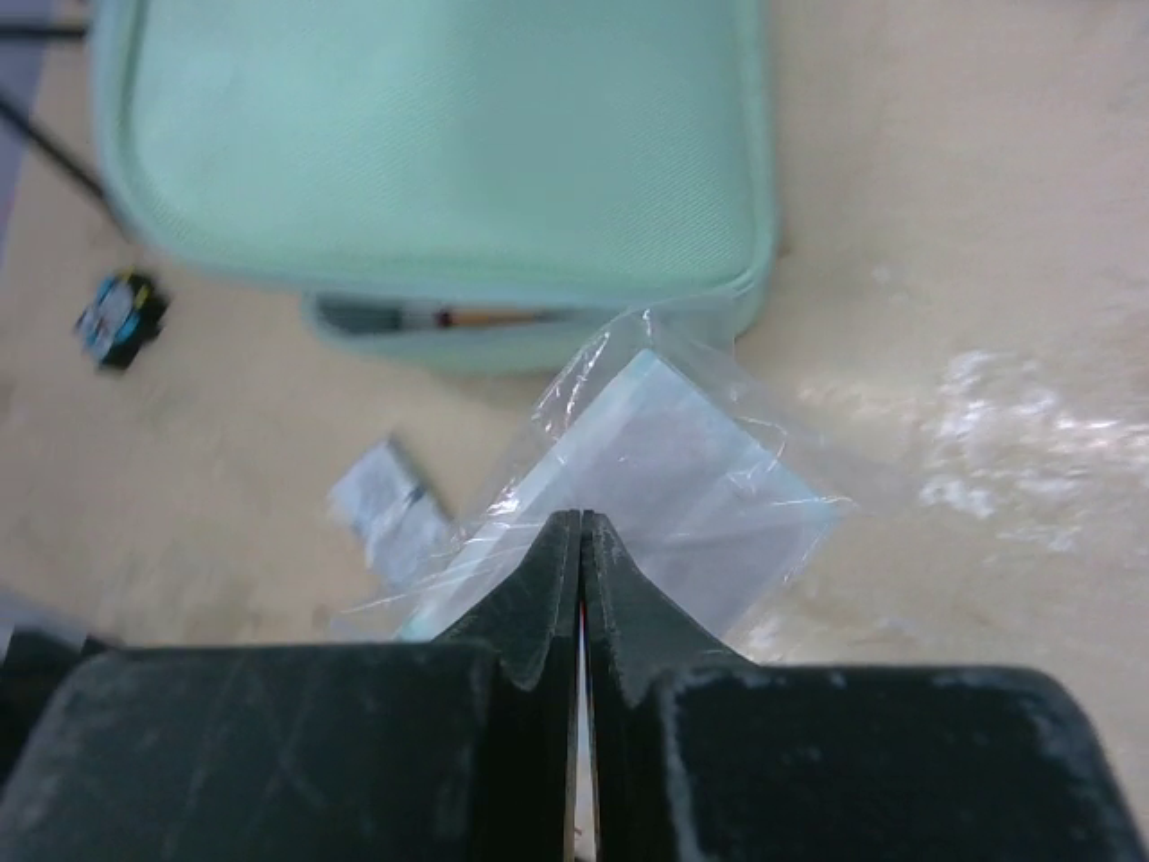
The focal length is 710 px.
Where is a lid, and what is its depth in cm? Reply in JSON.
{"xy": [499, 151], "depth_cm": 22.2}
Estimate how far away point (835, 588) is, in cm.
33.3
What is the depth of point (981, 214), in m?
0.321
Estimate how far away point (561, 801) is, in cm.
6.6
